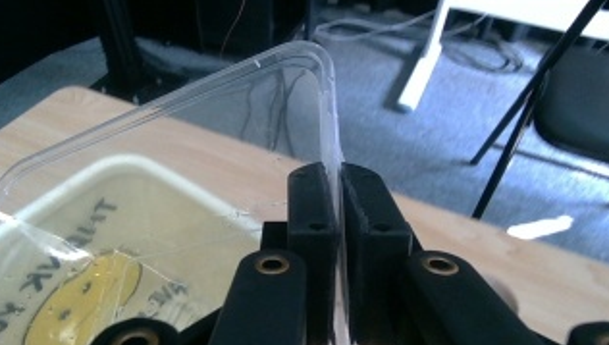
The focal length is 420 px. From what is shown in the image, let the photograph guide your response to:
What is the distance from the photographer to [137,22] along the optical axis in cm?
159.5

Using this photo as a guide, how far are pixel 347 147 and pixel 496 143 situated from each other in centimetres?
46.0

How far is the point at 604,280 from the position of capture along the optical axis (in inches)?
15.16

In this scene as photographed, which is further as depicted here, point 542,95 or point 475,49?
point 475,49

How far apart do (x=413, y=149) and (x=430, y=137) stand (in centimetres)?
9.5

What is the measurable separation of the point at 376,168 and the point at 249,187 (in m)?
0.950

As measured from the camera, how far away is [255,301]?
6.1cm

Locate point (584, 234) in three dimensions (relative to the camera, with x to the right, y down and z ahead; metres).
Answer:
(0.793, 0.175, 1.206)

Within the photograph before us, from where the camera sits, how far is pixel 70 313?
0.893 feet

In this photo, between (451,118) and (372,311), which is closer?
(372,311)

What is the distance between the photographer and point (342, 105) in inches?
61.78

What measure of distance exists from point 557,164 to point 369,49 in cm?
88.3

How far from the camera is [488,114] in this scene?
157.2 cm

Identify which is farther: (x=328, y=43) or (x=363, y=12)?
(x=363, y=12)

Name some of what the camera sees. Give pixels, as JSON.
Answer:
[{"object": "clear lid", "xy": [170, 189]}]

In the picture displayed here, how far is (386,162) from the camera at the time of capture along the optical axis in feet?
4.480

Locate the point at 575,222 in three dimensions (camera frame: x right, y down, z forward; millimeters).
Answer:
(783, 146, 1233)

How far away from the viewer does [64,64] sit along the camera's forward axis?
4.966 feet
